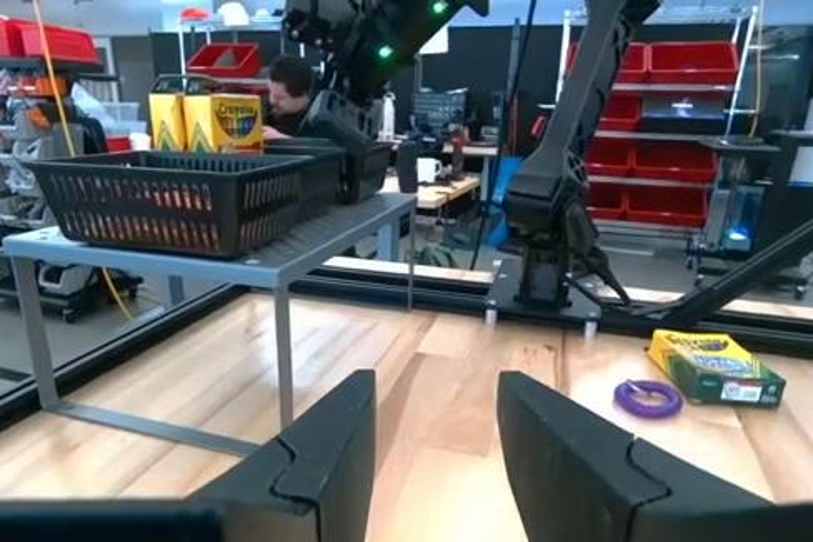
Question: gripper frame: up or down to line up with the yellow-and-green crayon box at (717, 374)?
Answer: down

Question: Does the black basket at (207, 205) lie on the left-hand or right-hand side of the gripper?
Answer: left

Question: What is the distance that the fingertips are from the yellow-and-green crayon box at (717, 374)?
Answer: about 421 millimeters

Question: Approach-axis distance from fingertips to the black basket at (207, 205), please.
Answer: about 211 millimeters

